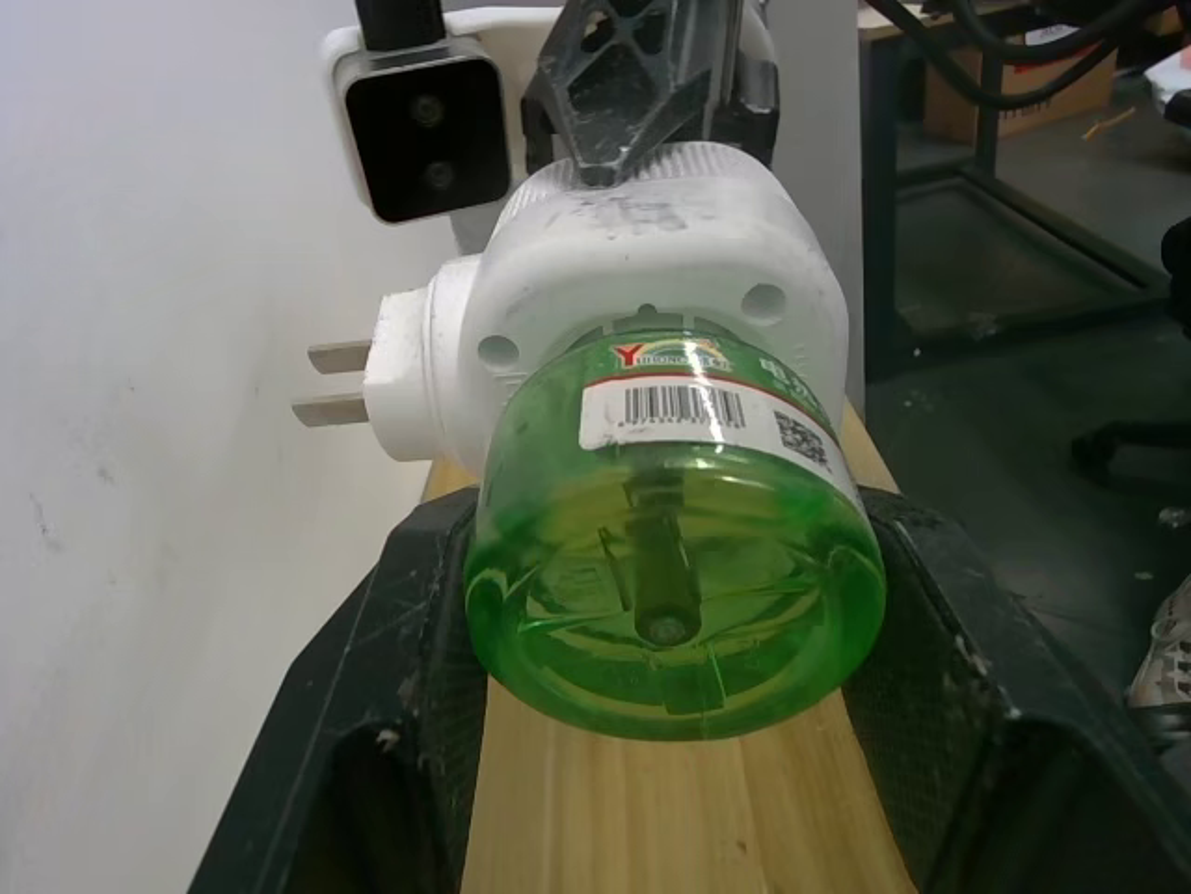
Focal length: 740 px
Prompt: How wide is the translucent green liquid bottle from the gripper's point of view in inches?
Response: 1.5 inches.

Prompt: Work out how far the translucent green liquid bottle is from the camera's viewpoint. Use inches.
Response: 2.8 inches.

